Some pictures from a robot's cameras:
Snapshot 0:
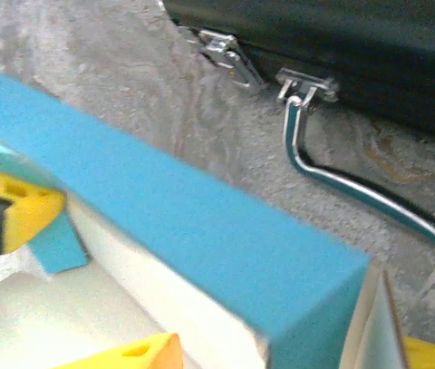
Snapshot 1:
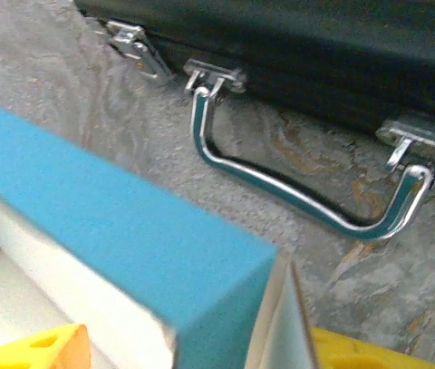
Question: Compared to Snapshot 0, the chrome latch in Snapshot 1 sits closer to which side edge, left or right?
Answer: Left

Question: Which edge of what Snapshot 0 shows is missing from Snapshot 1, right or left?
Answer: Left

